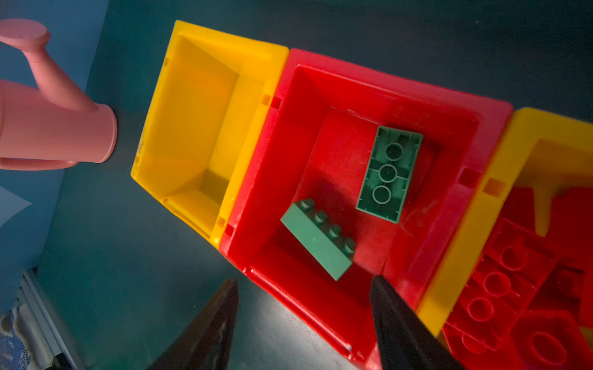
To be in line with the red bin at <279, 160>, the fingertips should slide 1.8 centimeters left.
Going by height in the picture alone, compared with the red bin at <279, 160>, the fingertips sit lower.
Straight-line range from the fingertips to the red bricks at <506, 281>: 10.7 centimeters.
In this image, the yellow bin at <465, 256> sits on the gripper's right.
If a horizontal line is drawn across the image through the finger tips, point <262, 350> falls below it.
